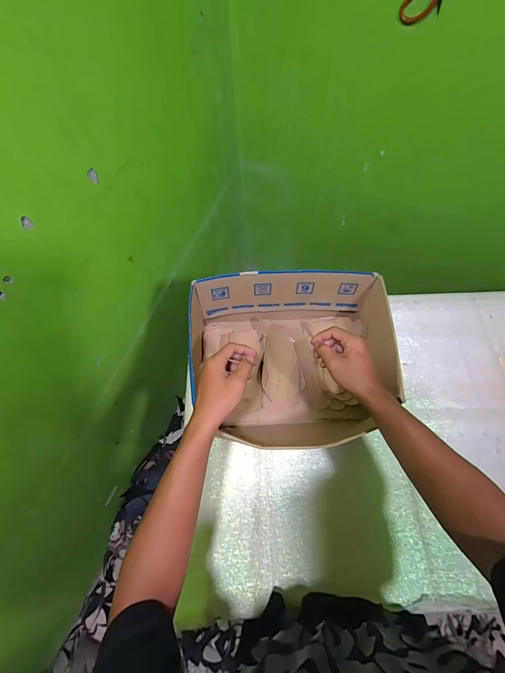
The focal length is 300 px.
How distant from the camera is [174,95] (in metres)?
0.693

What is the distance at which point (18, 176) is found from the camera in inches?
17.50

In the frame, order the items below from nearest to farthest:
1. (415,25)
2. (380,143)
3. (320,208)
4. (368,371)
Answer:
1. (368,371)
2. (415,25)
3. (380,143)
4. (320,208)

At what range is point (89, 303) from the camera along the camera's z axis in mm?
646

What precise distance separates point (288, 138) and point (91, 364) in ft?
3.108

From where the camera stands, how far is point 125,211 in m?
0.648

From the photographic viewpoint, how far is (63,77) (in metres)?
0.444

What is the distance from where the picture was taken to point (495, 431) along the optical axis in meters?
0.612

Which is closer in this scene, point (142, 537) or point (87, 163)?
point (142, 537)

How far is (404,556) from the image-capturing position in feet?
1.775

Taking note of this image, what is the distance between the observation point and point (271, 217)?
4.337 feet

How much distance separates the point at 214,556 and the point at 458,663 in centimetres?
37.9

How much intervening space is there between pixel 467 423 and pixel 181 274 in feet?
2.805

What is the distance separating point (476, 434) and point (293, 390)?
37.5cm

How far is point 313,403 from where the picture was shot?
0.635 meters

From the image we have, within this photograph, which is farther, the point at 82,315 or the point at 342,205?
the point at 342,205

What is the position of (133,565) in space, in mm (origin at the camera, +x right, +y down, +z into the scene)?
(-125, 241, 321)

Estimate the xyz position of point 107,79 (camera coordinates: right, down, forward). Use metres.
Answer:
(-0.240, -0.425, 0.505)

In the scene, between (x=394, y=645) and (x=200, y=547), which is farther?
(x=200, y=547)

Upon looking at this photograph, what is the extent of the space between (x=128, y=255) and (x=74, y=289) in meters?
0.157

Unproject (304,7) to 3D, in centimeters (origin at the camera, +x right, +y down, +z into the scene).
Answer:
(12.9, -81.9, 75.9)

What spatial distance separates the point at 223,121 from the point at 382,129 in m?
0.481

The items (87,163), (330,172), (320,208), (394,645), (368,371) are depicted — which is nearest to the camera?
(394,645)
